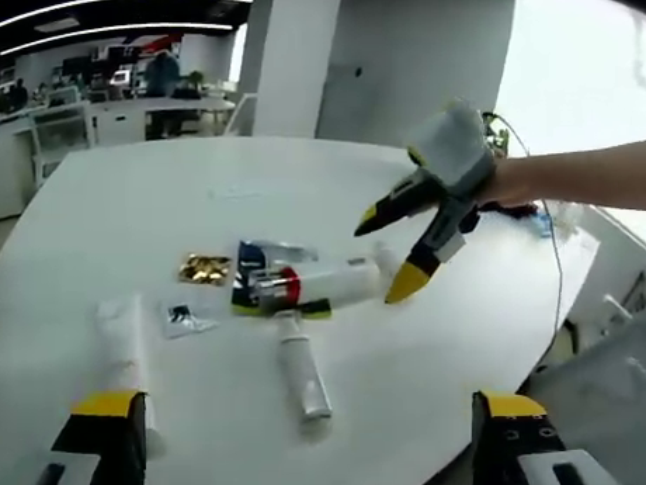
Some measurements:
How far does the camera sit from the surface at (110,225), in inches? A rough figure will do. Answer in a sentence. Relative to the camera, the surface at (110,225) sits at a depth of 16 inches.
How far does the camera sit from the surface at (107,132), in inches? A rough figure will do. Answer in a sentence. Relative to the camera, the surface at (107,132) sits at a depth of 66 inches.
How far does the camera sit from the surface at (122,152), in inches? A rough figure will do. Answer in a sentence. Relative to the camera, the surface at (122,152) sits at a depth of 30 inches.
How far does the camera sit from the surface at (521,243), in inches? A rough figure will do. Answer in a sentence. Relative to the camera, the surface at (521,243) sits at a depth of 28 inches.
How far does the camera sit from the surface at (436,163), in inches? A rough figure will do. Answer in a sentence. Relative to the camera, the surface at (436,163) sits at a depth of 10 inches.
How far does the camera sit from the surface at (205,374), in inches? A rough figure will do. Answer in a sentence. Relative to the camera, the surface at (205,374) sits at a depth of 9 inches.
